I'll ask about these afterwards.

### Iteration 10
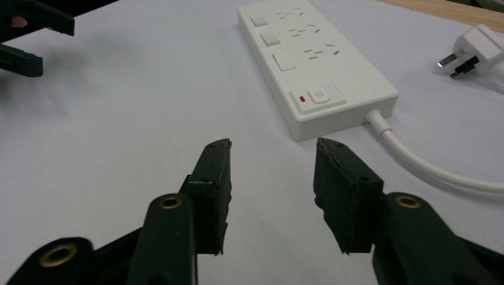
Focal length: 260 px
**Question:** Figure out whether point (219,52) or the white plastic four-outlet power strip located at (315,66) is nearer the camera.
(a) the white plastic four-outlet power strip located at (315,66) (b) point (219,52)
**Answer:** (a) the white plastic four-outlet power strip located at (315,66)


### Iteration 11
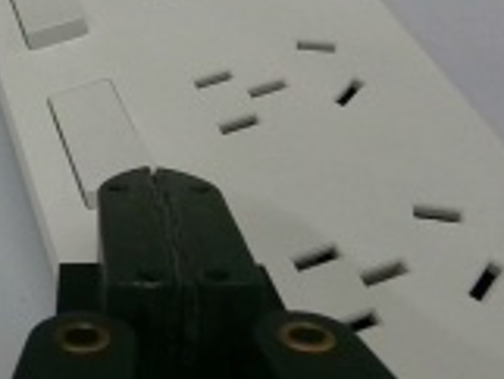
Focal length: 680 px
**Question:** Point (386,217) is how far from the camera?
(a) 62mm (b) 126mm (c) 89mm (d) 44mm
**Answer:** (b) 126mm

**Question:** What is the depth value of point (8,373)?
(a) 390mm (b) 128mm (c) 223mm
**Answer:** (b) 128mm

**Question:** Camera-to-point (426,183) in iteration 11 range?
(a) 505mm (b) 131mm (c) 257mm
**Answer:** (b) 131mm

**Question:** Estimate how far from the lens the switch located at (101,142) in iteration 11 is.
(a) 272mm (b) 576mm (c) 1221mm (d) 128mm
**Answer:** (d) 128mm

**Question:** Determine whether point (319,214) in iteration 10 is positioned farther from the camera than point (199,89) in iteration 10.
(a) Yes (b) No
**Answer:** (b) No

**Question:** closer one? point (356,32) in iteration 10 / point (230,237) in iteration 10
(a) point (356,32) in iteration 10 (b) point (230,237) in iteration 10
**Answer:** (b) point (230,237) in iteration 10

